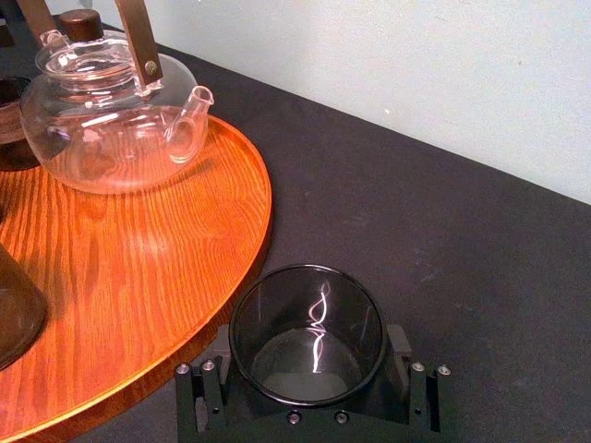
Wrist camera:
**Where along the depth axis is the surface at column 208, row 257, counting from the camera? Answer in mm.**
The surface at column 208, row 257 sits about 252 millimeters away.

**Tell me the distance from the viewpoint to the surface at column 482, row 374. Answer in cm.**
19.5 centimeters.

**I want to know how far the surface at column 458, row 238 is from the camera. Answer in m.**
I'd estimate 0.266 meters.

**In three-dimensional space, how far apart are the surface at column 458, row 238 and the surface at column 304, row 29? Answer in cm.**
It's about 27.6 centimeters.

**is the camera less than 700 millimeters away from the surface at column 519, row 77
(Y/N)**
Y

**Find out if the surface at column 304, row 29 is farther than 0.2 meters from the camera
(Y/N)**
Y

